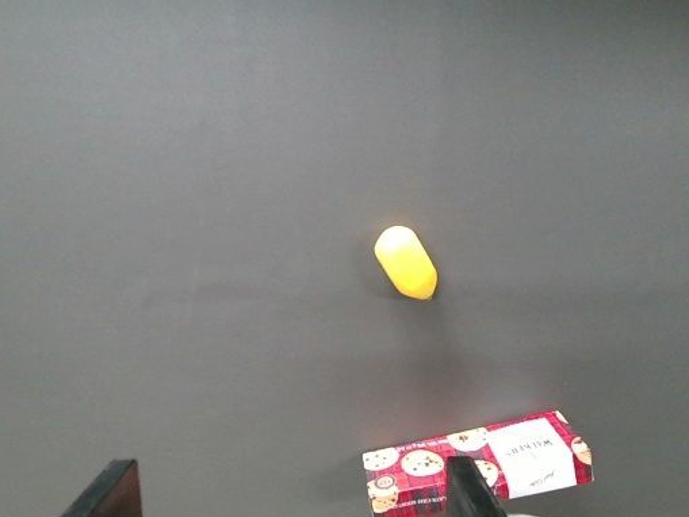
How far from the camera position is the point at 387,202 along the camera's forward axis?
57.5cm

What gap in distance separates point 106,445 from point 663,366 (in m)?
0.671

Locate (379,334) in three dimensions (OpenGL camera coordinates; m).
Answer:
(0.040, -0.088, -0.599)

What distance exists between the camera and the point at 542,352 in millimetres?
610

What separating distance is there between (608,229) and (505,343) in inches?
6.62

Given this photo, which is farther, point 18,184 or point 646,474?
point 646,474

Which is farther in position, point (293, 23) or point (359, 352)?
point (359, 352)

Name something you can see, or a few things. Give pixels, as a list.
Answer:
- box (483, 463)

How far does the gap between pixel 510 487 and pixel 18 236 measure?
1.973 feet

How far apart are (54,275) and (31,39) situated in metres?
0.243

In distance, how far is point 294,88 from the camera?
551mm

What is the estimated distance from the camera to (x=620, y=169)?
1.906ft

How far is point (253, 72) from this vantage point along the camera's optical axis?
1.794ft

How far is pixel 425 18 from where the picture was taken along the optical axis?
1.788ft

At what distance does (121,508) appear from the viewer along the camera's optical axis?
12.3 cm

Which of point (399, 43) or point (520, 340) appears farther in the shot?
point (520, 340)

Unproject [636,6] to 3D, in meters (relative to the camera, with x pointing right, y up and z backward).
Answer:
(0.295, 0.254, -0.555)

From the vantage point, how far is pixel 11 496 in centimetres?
61.2
